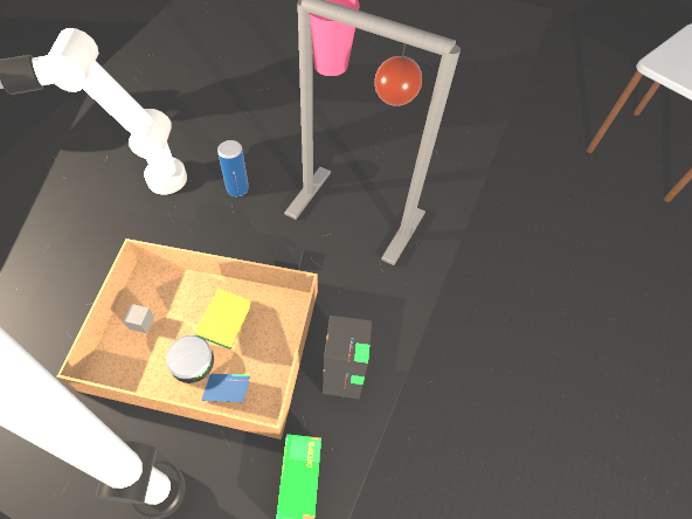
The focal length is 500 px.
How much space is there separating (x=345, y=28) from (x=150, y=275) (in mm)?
615

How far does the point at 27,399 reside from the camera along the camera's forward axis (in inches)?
12.90

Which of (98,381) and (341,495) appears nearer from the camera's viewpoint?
(341,495)

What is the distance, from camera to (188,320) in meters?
0.971

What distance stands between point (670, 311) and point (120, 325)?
6.432ft

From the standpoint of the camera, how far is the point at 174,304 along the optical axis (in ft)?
3.245

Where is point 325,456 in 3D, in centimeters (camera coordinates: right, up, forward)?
(-3.7, -33.9, 85.5)

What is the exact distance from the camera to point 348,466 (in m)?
0.848

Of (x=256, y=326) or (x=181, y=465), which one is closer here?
(x=181, y=465)

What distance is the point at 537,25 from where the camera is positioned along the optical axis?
5.099 feet

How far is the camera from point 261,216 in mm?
1124

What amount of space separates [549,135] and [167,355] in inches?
86.31

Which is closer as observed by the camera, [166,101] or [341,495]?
[341,495]

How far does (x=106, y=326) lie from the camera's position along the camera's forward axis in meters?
0.954

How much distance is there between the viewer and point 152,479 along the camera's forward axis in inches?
27.15

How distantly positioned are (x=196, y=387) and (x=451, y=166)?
2.537 ft

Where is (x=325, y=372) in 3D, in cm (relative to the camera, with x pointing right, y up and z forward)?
(-3.6, -18.5, 81.6)
